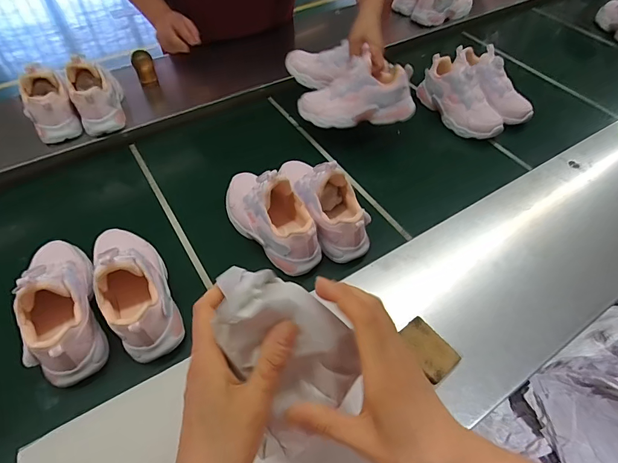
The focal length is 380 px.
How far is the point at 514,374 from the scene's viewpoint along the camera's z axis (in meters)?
0.46

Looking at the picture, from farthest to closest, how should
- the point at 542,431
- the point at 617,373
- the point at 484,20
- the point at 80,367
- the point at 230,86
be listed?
the point at 484,20, the point at 230,86, the point at 542,431, the point at 617,373, the point at 80,367

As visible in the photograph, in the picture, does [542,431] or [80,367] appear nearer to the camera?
[80,367]

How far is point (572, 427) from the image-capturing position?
2.357 ft

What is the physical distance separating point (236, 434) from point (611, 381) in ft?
2.36

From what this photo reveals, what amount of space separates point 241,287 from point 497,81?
0.78 meters

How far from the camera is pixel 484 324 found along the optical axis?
0.52 m

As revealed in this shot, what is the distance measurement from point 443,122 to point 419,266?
1.317 feet

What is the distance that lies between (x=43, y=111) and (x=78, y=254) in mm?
291

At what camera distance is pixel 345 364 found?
27.9 centimetres

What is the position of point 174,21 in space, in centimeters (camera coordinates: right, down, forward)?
(-28.3, -44.3, 80.4)

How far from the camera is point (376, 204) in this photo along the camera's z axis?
26.46 inches

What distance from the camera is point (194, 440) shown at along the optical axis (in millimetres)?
231

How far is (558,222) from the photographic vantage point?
0.61 meters

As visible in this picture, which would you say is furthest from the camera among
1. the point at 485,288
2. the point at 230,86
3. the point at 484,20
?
the point at 484,20

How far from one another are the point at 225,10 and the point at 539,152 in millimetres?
745

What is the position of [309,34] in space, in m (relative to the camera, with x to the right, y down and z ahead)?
(0.005, -1.006, 1.944)

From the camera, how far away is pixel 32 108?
2.172 feet

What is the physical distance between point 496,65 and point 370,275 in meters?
0.57

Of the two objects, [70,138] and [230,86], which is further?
[230,86]

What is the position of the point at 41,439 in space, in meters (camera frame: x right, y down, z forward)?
(-0.258, 0.201, 0.369)

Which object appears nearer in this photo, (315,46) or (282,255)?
(282,255)

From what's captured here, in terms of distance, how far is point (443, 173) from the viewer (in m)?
0.84
